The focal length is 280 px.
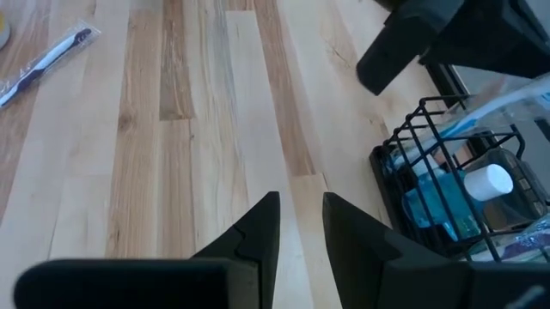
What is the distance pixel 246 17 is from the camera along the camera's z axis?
0.402 m

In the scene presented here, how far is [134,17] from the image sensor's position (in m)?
0.379

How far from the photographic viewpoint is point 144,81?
0.332 metres

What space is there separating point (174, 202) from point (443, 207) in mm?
243

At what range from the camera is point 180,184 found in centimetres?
27.9

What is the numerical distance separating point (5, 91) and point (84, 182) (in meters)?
0.149

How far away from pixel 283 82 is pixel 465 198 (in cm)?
23.6

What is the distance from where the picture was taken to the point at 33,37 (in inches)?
13.59

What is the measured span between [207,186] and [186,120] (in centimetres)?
8.4

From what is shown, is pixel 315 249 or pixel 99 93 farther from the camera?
pixel 99 93

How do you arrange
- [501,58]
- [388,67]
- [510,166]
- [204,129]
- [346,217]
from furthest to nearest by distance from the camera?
[204,129] → [510,166] → [501,58] → [388,67] → [346,217]

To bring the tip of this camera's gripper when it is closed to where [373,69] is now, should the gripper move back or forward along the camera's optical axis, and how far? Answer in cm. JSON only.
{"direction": "forward", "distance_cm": 4.0}

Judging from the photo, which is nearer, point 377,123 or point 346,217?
point 346,217

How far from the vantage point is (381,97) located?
35.9 cm

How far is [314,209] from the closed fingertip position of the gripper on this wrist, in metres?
0.179

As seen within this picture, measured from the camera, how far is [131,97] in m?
0.320

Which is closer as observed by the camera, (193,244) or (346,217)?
(346,217)

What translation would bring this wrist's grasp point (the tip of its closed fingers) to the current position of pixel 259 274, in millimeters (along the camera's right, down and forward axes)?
(-14, 6, -52)

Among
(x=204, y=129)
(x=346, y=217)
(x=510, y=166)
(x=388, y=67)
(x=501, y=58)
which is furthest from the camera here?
(x=204, y=129)

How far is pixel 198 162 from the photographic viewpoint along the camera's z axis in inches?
11.49

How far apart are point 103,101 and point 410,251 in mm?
348

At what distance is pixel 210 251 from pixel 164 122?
277mm

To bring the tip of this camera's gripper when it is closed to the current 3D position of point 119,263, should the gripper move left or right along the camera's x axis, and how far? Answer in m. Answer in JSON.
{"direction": "left", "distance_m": 0.030}

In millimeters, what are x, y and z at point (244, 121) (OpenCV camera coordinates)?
(-36, -39, 321)

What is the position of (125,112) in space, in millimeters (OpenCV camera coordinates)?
(-169, -49, 310)

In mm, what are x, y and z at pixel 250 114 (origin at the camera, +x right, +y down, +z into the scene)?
(-29, -48, 326)

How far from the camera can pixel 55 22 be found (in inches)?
14.18
